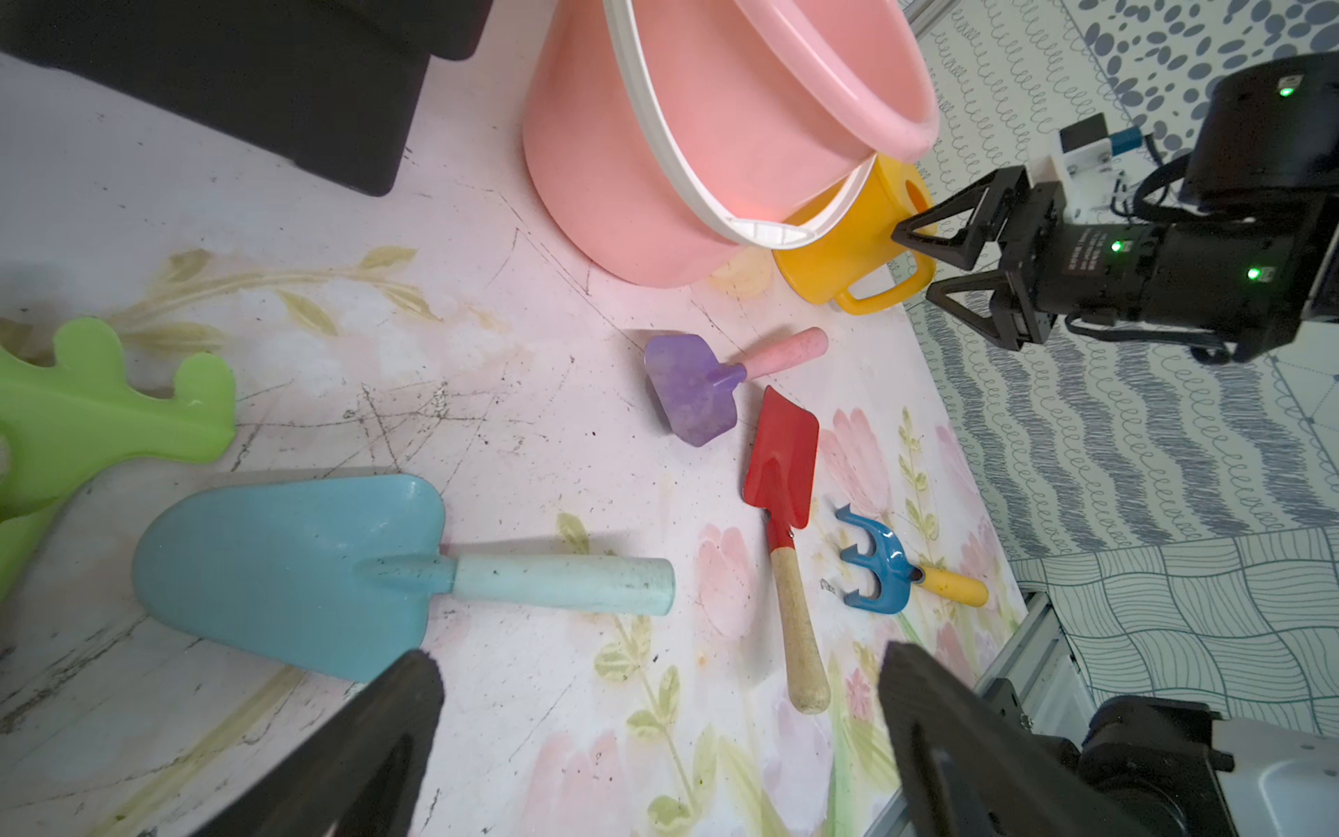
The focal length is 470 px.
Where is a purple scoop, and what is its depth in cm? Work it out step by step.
Pixel: (694, 381)
Edge pixels: (680, 335), (723, 432)
Span in the image = √((723 − 680)² + (432 − 335)²) = 106 px
Actual span ≈ 7.0 cm
Distance = focal length × actual span ÷ span in the image = 470 × 7.0 ÷ 106 = 31.0 cm
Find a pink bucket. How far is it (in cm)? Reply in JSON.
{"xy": [788, 88], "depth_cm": 19.7}
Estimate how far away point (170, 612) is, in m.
0.14
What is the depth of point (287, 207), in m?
0.22
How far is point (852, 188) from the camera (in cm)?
30.7
